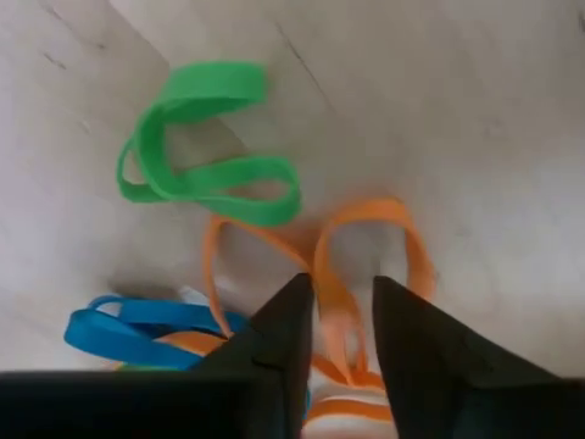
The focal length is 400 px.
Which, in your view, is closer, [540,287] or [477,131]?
[477,131]

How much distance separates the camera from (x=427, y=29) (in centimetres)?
6.9

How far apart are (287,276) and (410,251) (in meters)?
0.03

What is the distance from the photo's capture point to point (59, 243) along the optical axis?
0.11m

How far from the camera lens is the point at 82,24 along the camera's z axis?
7.5 centimetres

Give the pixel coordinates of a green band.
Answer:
(200, 182)

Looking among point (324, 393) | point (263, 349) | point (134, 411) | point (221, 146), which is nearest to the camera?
point (134, 411)

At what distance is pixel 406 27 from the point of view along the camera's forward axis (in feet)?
0.23

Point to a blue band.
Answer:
(132, 334)

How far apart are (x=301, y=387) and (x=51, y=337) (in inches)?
3.97

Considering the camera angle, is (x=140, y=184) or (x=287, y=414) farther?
(x=140, y=184)

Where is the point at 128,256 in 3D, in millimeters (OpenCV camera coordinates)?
(-44, 10, 107)

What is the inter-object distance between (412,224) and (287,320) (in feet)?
0.13

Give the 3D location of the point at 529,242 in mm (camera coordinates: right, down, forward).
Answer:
(57, 5, 92)

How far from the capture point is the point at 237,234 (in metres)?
0.10

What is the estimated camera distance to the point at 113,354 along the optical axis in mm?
98

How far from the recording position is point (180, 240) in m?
0.10

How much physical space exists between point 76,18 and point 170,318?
0.239 ft

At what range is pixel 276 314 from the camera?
7.7 cm

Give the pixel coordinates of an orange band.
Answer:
[362,264]
